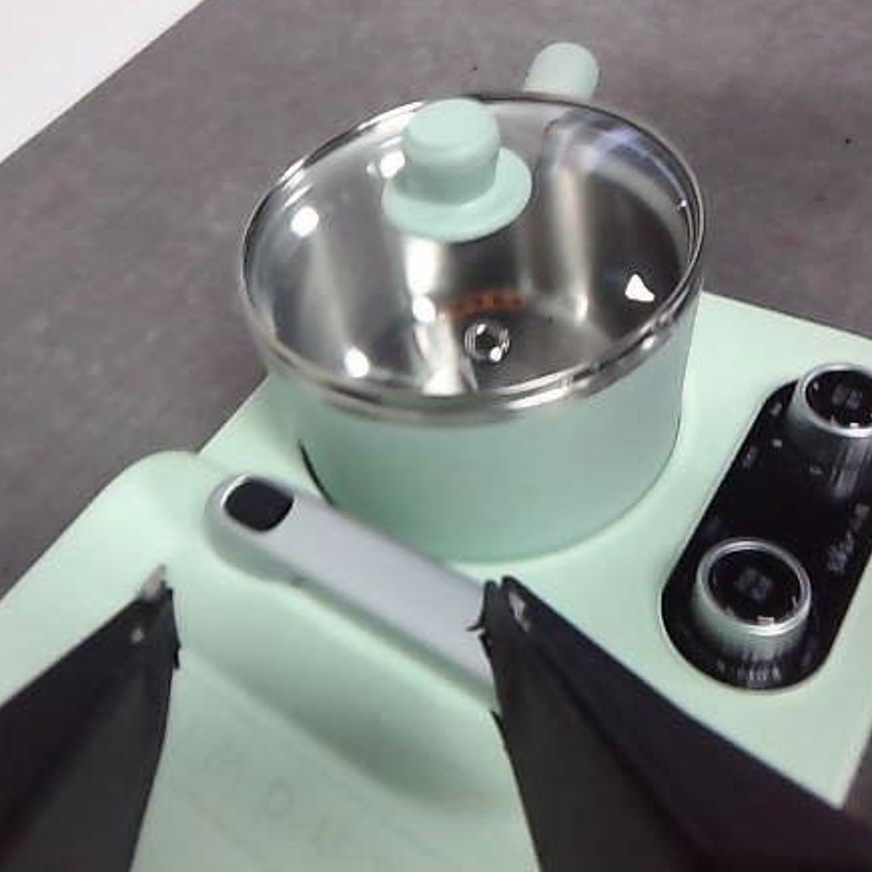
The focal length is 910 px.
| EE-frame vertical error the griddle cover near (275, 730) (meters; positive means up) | -0.121 |
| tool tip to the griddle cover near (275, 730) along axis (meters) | 0.116 |
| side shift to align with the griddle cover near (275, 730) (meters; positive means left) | 0.018 |
